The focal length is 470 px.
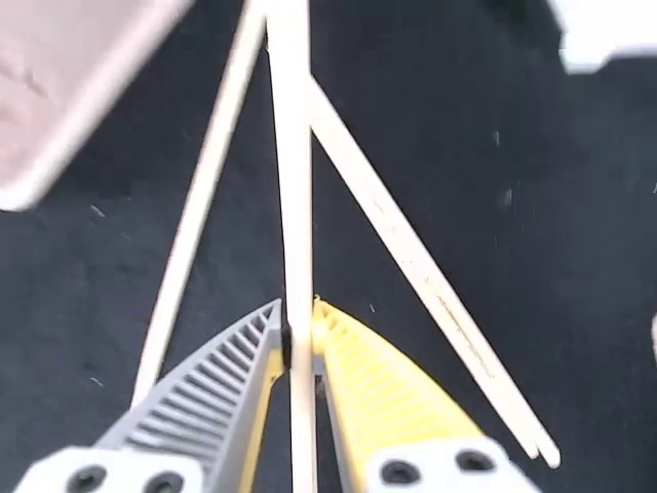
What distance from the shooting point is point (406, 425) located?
0.09m

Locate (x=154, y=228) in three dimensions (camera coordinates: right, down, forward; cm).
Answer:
(-7.2, -0.5, 20.7)

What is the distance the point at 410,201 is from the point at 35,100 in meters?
0.15

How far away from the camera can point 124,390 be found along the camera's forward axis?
0.20m

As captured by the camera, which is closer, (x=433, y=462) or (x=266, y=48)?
(x=433, y=462)

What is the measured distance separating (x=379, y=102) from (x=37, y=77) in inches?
5.32

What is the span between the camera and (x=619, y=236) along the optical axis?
0.19m

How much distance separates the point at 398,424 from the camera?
85mm

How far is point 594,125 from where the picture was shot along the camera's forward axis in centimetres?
19.2

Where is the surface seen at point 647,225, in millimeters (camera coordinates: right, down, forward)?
(132, -6, 187)

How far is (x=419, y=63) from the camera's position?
0.20m

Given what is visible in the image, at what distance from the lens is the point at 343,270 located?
198mm

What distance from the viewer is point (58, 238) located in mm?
211

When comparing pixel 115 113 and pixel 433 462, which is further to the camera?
pixel 115 113

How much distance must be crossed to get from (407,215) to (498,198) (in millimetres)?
38

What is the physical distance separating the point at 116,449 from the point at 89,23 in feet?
0.55

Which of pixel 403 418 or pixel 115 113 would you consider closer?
pixel 403 418

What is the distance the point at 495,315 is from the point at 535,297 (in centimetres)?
1.8

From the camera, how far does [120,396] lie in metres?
0.20

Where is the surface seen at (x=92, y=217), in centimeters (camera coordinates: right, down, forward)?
(-10.0, -1.0, 21.0)

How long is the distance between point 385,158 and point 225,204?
0.07m
